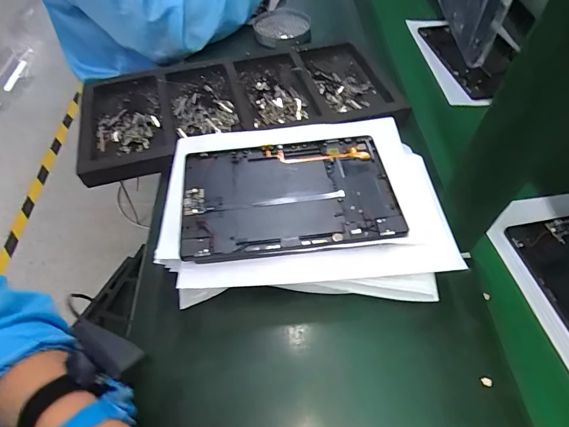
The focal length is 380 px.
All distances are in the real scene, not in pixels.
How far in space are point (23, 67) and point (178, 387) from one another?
2421 millimetres

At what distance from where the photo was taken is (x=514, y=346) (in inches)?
15.66

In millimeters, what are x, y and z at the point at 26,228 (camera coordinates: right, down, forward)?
(-988, 56, 1461)

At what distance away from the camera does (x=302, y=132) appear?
49.6 centimetres

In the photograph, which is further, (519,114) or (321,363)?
(321,363)

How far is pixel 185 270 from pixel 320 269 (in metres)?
0.136

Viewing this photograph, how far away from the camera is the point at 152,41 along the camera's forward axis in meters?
0.740

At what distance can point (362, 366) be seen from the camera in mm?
380

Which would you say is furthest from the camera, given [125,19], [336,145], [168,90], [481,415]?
[125,19]

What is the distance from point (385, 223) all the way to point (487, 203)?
0.102 metres

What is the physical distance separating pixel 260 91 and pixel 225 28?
197mm

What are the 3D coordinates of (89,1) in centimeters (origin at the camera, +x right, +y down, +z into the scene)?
(-37.3, -40.4, 72.9)

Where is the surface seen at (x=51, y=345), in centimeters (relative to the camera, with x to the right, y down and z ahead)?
(-20.0, 11.3, 32.7)

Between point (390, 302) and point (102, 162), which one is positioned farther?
point (102, 162)

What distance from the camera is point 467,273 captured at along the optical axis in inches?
17.06

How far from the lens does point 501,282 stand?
44.1 centimetres

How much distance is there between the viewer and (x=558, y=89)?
281 millimetres

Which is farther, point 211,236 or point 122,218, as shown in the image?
point 122,218

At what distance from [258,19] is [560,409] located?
801 millimetres

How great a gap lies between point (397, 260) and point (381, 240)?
25mm

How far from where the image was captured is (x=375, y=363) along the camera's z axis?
0.379 m

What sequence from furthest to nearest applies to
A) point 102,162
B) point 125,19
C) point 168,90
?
point 125,19
point 168,90
point 102,162

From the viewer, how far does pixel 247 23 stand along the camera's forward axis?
2.527 feet
